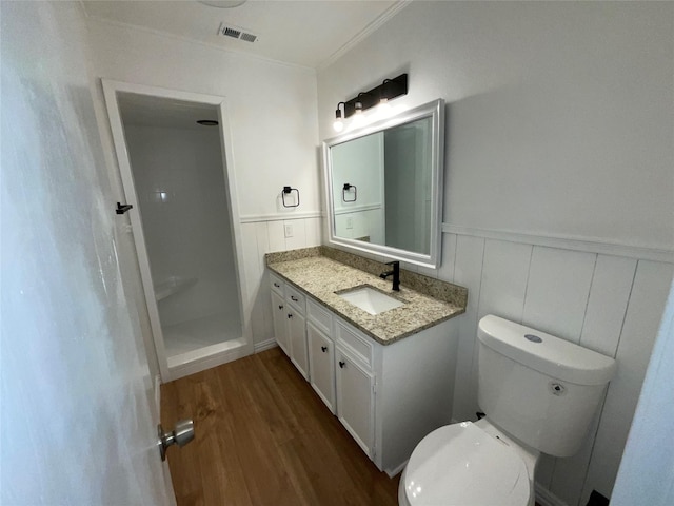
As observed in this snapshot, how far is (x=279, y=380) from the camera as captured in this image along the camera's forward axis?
6.84 feet

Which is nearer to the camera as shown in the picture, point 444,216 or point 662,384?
point 662,384

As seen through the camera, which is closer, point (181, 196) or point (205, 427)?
point (205, 427)

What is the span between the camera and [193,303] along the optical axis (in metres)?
3.18

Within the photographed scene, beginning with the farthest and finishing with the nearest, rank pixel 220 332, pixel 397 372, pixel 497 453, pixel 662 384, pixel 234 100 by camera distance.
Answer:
pixel 220 332 → pixel 234 100 → pixel 397 372 → pixel 497 453 → pixel 662 384

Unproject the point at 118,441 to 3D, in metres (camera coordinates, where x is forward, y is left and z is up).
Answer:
(0.37, 0.29, -0.25)

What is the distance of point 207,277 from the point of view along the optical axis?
10.8ft

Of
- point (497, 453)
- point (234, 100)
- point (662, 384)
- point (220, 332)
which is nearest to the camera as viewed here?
point (662, 384)

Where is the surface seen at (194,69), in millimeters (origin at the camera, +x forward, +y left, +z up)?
(1835, 949, 1222)

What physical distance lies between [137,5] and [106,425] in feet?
6.69

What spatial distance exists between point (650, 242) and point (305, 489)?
5.54 feet

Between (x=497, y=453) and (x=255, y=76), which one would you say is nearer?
(x=497, y=453)

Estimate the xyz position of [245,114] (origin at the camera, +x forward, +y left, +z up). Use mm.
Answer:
(2053, 677, 1030)

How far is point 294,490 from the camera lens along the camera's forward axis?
1.33m

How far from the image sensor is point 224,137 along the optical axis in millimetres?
1984

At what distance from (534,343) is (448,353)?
1.53ft

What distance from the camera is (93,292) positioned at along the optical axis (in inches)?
14.9

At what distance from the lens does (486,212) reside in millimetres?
1267

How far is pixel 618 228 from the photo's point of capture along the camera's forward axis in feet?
2.98

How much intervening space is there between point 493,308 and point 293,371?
1.55 metres

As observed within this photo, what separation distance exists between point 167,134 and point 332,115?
1846 millimetres

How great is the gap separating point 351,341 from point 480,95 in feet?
4.17

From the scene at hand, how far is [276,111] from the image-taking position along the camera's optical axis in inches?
85.4
